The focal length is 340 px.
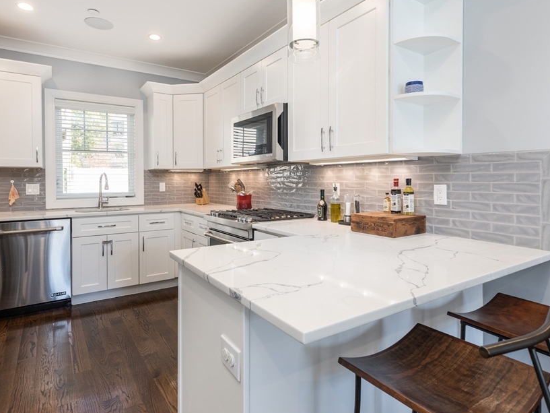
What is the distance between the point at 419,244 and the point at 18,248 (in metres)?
3.19

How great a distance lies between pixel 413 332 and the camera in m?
1.21

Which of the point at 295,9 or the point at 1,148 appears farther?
the point at 1,148

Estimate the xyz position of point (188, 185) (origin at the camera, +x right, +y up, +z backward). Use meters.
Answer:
(-1.16, 0.28, -4.54)

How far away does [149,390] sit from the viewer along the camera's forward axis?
1955 mm

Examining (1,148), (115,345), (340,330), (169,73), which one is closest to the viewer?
(340,330)

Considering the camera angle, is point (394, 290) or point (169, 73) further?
point (169, 73)

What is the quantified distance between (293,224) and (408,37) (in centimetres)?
136

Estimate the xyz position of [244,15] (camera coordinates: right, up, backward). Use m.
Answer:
(-0.27, 1.68, -2.96)

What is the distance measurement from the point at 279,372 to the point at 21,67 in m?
3.66

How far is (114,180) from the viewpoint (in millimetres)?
4017

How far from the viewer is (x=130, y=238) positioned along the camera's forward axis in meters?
3.50

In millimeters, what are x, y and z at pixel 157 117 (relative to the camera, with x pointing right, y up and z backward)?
(-1382, 1042, -3940)

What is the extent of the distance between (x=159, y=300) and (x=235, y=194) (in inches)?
57.5

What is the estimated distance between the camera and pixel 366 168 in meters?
2.46

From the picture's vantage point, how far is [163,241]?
146 inches

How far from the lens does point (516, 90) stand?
1647 millimetres

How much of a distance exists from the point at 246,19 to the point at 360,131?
5.75 feet

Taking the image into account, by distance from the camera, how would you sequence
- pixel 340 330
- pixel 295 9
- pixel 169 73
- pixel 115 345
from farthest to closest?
pixel 169 73
pixel 115 345
pixel 295 9
pixel 340 330

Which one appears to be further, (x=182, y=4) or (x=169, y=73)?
(x=169, y=73)

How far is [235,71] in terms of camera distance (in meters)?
3.32

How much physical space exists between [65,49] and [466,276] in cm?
425

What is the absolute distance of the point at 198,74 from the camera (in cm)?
451
